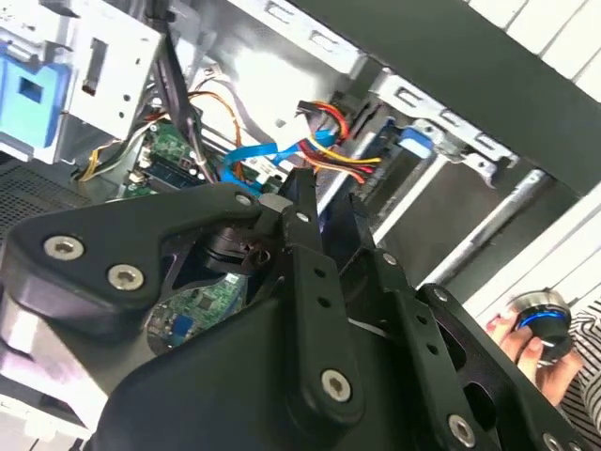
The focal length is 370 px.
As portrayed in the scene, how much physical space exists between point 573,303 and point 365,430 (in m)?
0.49

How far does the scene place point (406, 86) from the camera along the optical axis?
0.561 feet

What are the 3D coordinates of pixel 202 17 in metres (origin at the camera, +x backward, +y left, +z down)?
(-0.262, 0.068, -0.146)

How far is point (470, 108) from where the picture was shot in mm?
169

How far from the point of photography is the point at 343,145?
0.26 meters

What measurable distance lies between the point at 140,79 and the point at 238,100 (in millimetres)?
167

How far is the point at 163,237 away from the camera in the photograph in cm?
8.2

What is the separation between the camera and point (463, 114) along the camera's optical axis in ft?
0.56

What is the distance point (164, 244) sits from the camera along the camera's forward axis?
0.270 ft

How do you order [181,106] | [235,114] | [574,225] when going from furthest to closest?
1. [574,225]
2. [235,114]
3. [181,106]

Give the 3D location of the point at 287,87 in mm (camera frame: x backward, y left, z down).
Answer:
(-338, 10, -123)

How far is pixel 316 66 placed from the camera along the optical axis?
32.7 cm

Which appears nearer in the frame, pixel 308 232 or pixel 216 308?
pixel 308 232

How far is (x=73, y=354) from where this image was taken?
0.204ft

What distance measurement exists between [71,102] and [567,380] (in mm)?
543

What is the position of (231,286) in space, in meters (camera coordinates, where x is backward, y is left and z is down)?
(-0.443, 0.080, 0.074)

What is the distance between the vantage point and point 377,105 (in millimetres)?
237

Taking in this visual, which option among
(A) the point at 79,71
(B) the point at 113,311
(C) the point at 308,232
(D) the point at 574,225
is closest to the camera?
(B) the point at 113,311

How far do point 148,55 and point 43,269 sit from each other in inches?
5.98

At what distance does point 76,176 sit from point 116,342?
1.196 feet

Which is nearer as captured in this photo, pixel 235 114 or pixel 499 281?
pixel 235 114

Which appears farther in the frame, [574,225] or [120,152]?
[574,225]
